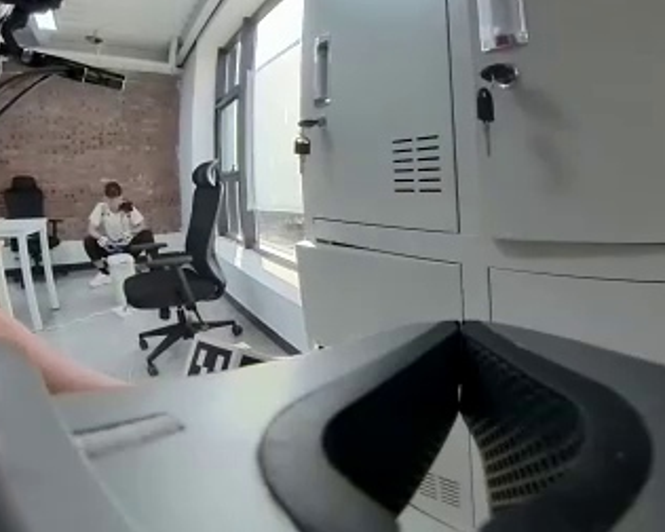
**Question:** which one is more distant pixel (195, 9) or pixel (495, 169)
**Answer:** pixel (195, 9)

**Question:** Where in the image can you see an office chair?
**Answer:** (174, 279)

